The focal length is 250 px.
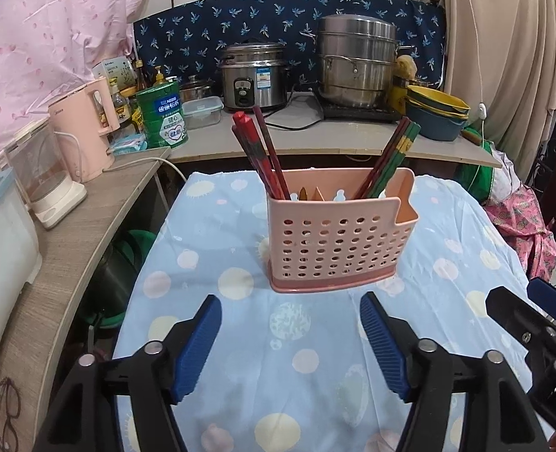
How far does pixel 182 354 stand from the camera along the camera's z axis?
7.1 cm

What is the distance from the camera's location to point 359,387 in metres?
0.224

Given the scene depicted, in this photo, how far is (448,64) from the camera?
74.6 cm

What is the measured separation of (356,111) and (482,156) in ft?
1.535

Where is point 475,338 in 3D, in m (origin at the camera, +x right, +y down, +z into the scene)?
(0.269, 0.154, 0.239)

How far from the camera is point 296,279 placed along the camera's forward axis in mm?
311

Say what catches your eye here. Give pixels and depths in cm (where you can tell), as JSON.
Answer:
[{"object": "clear glass kettle", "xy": [45, 177]}, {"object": "pink electric kettle", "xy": [86, 128], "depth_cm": 45.4}, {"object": "green tin can", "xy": [163, 115], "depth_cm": 58.4}, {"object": "tall stacked steel steamer pot", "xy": [355, 60], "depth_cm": 61.3}, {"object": "pink perforated plastic utensil holder", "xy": [339, 240], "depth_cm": 27.1}, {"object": "steel rice cooker", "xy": [253, 77], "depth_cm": 73.5}]

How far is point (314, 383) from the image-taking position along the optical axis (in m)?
0.233

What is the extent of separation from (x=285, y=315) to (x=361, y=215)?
15.2 cm

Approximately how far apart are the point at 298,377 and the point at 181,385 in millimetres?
218

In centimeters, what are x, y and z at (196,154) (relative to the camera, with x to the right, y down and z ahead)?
(-21.3, -18.6, 61.5)

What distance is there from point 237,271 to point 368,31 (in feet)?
2.452

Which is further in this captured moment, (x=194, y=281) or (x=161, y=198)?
(x=161, y=198)

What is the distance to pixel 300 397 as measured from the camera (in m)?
0.222

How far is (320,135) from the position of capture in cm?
66.6

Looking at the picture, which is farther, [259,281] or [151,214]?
[151,214]

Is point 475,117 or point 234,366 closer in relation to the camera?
point 234,366

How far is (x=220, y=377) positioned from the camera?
0.784ft
